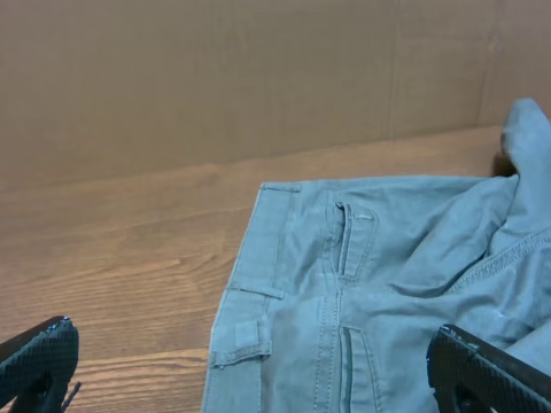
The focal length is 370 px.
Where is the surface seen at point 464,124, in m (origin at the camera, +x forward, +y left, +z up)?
(0.618, -0.305, 0.133)

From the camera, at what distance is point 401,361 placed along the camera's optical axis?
257mm

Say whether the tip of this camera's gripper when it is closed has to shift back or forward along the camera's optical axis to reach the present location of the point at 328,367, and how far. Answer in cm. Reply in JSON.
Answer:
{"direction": "forward", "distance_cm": 17.1}

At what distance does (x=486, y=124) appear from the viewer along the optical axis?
0.621m

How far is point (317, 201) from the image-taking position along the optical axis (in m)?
0.432

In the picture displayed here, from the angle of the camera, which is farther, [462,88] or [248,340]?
[462,88]

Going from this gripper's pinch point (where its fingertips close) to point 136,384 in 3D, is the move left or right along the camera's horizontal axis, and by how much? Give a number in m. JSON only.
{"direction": "left", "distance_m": 0.099}

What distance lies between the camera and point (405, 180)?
1.477 feet

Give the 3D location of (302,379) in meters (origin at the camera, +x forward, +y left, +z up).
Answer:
(0.264, -0.019, -0.122)

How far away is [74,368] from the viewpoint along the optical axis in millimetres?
93

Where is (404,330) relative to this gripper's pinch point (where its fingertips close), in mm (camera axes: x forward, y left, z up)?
(172, -97, -54)

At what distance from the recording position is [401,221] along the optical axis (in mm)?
399

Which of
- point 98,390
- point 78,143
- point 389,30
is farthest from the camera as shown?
point 78,143

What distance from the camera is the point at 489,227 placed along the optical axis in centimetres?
34.1

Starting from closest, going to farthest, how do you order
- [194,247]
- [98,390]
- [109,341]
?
[98,390], [109,341], [194,247]

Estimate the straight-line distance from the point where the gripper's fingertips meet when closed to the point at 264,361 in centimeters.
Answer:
20.2

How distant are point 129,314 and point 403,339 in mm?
237

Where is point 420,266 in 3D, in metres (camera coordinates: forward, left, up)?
(0.325, -0.124, -0.052)

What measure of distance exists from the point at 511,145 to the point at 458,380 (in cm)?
40.9

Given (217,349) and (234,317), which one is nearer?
(217,349)

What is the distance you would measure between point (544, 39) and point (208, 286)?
0.593 meters

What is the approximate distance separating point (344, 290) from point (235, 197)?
231 millimetres

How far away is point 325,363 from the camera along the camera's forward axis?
27.0 centimetres

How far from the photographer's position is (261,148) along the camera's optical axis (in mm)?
607

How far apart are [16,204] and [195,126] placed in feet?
1.030

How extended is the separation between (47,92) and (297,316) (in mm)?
491

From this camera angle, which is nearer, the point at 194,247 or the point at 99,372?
the point at 99,372
